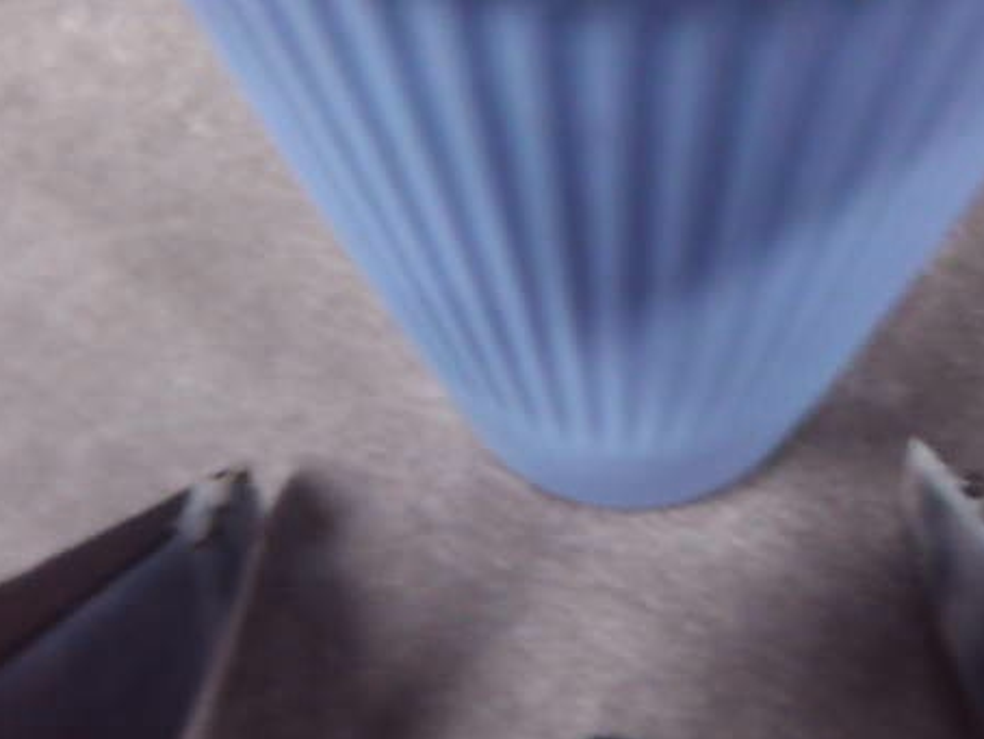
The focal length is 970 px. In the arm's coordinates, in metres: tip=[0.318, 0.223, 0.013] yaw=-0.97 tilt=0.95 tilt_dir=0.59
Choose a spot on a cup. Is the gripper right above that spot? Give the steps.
Cup: pixel (642, 180)
Spot straight below the gripper: (592, 495)
Gap right in the image: about 0.001 m
Gap up in the image: about -0.018 m, after correcting for the viewing angle (in raw pixels, the point is above the landing spot)
Image right, in the arm's axes = (cos(yaw), sin(yaw)) = (cos(-0.97), sin(-0.97)) = (0.565, -0.825)
Image up, in the arm's axes = (-sin(yaw), cos(yaw)) = (0.825, 0.565)
Move = gap right * image right + gap up * image up = 0.001 * (0.565, -0.825) + (-0.018) * (0.825, 0.565) = (-0.014, -0.011) m
New position = tip + move = (0.318, 0.223) + (-0.014, -0.011) = (0.304, 0.212) m
Distance to move = sqrt((-0.014)^2 + (-0.011)^2) = 0.018 m
Lined up (within 0.02 m)? 0.018 < 0.02, so yes
